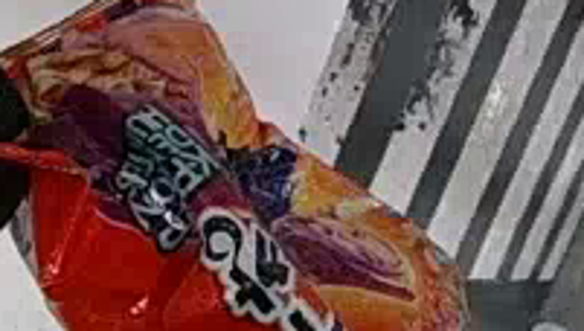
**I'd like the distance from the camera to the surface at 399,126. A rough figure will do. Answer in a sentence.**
I'd estimate 2.4 m.

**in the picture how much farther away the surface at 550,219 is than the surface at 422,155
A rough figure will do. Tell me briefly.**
2.2 m.

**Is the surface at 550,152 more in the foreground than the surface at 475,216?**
No

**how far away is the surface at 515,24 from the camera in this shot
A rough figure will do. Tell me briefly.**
Somewhere near 3.0 m.

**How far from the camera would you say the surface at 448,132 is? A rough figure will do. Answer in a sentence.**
I'd estimate 2.8 m.

